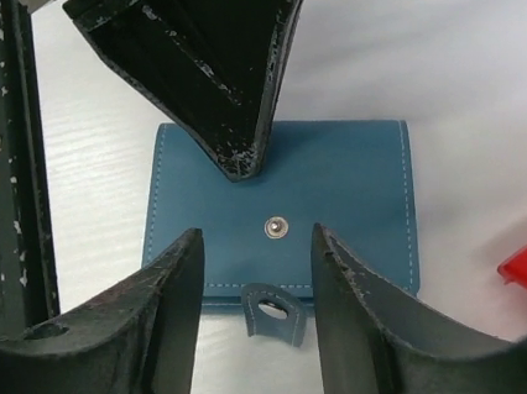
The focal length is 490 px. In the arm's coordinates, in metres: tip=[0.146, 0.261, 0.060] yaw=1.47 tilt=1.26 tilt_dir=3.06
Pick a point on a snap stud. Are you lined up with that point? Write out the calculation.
Snap stud: pixel (274, 229)
Spot straight below the gripper: (265, 262)
Error right in the picture ~ 0.003 m
Error up in the picture ~ 0.012 m
Picture right, in the arm's axes = (cos(yaw), sin(yaw)) = (cos(1.47), sin(1.47)) = (0.101, 0.995)
Picture up, in the arm's axes = (-sin(yaw), cos(yaw)) = (-0.995, 0.101)
Move = error right * picture right + error up * picture up = 0.003 * (0.101, 0.995) + 0.012 * (-0.995, 0.101) = (-0.012, 0.004) m
New position = tip + move = (0.146, 0.261) + (-0.012, 0.004) = (0.134, 0.265) m
Length of the move = sqrt((-0.012)**2 + 0.004**2) = 0.013 m
Lined up (within 0.02 m)? 0.013 < 0.02, so yes
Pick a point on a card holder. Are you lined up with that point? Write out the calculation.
Card holder: pixel (358, 182)
Spot straight below the gripper: (265, 262)
Error right in the picture ~ 0.036 m
Error up in the picture ~ 0.031 m
Picture right, in the arm's axes = (cos(yaw), sin(yaw)) = (cos(1.47), sin(1.47)) = (0.101, 0.995)
Picture up, in the arm's axes = (-sin(yaw), cos(yaw)) = (-0.995, 0.101)
Move = error right * picture right + error up * picture up = 0.036 * (0.101, 0.995) + 0.031 * (-0.995, 0.101) = (-0.027, 0.039) m
New position = tip + move = (0.146, 0.261) + (-0.027, 0.039) = (0.119, 0.300) m
Length of the move = sqrt((-0.027)**2 + 0.039**2) = 0.047 m
Lined up (within 0.02 m)? 0.047 >= 0.02, so no
